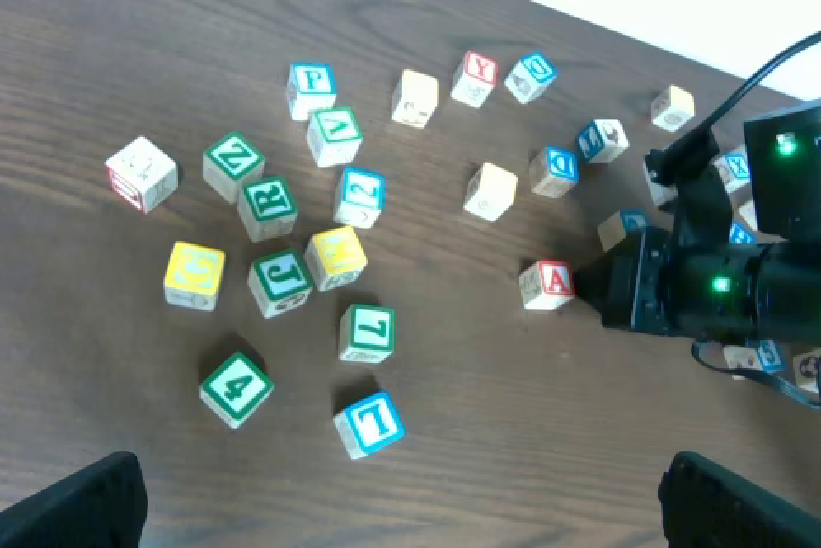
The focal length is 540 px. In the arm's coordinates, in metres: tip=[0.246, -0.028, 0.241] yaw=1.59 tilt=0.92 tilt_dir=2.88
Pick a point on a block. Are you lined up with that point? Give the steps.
Block: pixel (140, 169)
Going straight down, the gripper lands at: (248, 516)
Offset right in the image ≈ -0.093 m
Offset up in the image ≈ 0.199 m
Image right, in the arm's axes = (cos(yaw), sin(yaw)) = (cos(1.59), sin(1.59)) = (-0.019, 1.000)
Image up, in the arm's axes = (-sin(yaw), cos(yaw)) = (-1.000, -0.019)
Move = offset right * image right + offset up * image up = -0.093 * (-0.019, 1.000) + 0.199 * (-1.000, -0.019) = (-0.197, -0.097) m
Target = tip + move = (0.246, -0.028) + (-0.197, -0.097) = (0.049, -0.125) m
Length of the move = sqrt((-0.197)^2 + (-0.097)^2) = 0.220 m
Lined up (within 0.02 m)? 0.220 >= 0.02, so no
